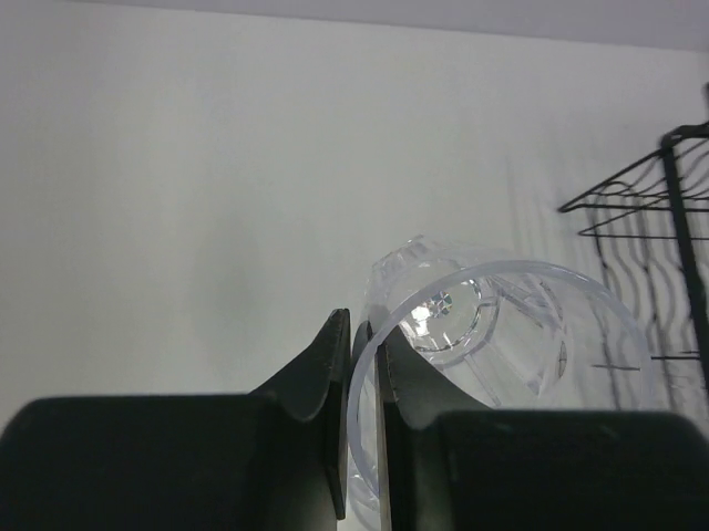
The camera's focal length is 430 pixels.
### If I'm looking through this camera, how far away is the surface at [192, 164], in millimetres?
Roughly 404 mm from the viewpoint.

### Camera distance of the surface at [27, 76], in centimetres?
Maybe 38.5 cm.

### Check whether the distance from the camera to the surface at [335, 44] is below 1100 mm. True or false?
True

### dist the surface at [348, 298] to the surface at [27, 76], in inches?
The distance is about 13.9 in.

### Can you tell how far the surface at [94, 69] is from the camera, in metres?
About 0.401 m.

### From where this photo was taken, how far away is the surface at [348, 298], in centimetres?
About 41.2 cm.

